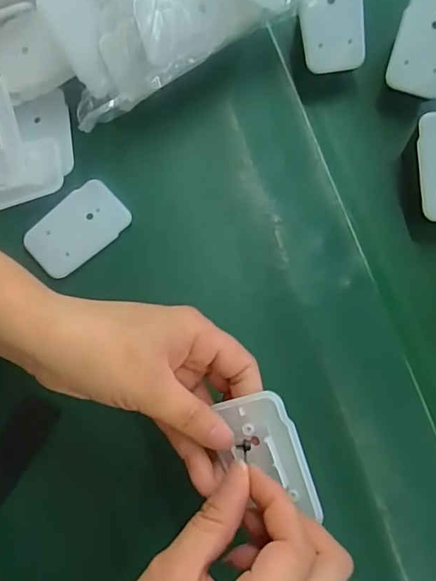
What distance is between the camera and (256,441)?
0.244 m

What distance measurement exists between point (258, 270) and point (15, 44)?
0.724 feet

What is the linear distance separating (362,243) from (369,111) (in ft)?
0.338

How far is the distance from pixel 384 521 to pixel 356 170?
0.790 feet

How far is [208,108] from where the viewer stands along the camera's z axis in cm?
36.5

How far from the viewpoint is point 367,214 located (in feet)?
1.195

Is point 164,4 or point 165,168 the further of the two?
point 165,168

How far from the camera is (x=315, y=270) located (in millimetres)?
338

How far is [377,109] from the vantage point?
0.380 m

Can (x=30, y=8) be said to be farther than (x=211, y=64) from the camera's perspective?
No

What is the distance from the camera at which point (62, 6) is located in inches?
11.93

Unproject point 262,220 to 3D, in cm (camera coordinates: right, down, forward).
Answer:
(3.0, -4.8, 34.6)

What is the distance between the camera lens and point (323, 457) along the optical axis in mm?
316

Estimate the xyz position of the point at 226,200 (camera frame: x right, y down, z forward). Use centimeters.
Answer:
(0.5, -6.2, 35.0)

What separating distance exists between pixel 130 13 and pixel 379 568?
366 mm

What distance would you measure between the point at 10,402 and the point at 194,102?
24.5 centimetres

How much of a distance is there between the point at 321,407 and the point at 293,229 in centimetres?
12.1

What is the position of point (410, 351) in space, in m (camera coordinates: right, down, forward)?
(0.127, 0.041, 0.333)

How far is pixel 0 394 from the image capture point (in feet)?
0.997

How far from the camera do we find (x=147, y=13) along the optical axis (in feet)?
1.007
